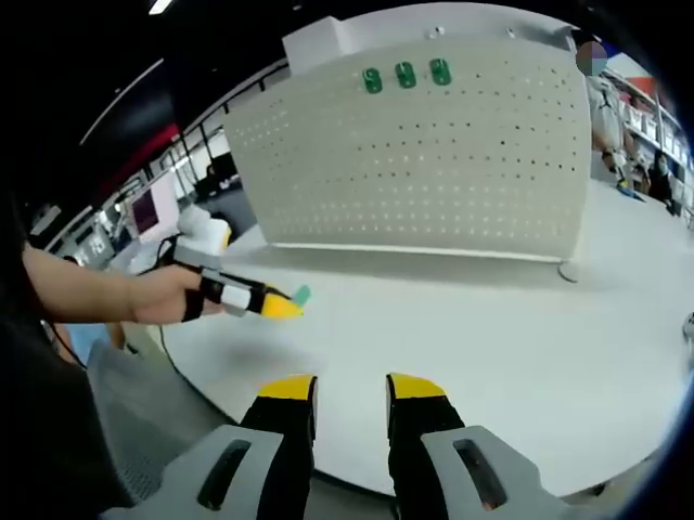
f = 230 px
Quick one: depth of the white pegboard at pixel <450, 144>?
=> 28.1 centimeters
